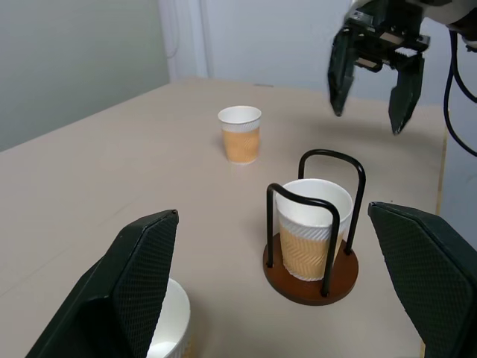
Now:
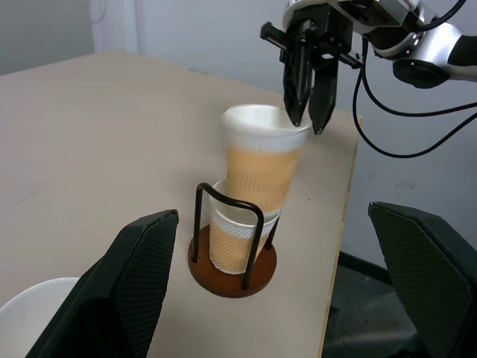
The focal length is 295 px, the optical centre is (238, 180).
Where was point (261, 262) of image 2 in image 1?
[340, 269]
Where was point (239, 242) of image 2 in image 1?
[313, 246]
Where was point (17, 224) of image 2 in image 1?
[110, 233]
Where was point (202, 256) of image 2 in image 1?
[277, 262]
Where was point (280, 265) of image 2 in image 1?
[363, 272]
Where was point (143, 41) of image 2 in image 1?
[212, 66]
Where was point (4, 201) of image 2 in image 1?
[100, 214]
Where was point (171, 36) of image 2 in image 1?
[237, 57]
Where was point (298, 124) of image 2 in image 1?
moved
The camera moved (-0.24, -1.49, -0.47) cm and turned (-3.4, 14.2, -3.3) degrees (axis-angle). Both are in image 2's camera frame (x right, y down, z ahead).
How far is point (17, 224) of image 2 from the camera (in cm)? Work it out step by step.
Same point in image 1: (110, 233)
Lens distortion: small
With the camera's turn undone = (110, 233) rotated by (3.4, -14.2, 3.3) degrees = (9, 211)
Shift in y = 211 - 224 = -13 px
Pixels from centre = 211 - 180 = 31 px
Depth = (focal length · move down - pixels from centre · move ahead) / shift = (295 · (-1.49) - 31 · (-0.47)) / (-13) = (-439.55 - (-14.57)) / (-13) = -424.98 / (-13) = 32.7 cm
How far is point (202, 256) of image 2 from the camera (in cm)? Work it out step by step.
Same point in image 1: (277, 262)
Lens distortion: small
With the camera's turn undone = (277, 262) rotated by (3.4, -14.2, 3.3) degrees = (199, 243)
Shift in y = 243 - 256 = -13 px
Pixels from centre = 243 - 180 = 63 px
Depth = (focal length · move down - pixels from centre · move ahead) / shift = (295 · (-1.49) - 63 · (-0.47)) / (-13) = (-439.55 - (-29.61)) / (-13) = -409.94 / (-13) = 31.5 cm
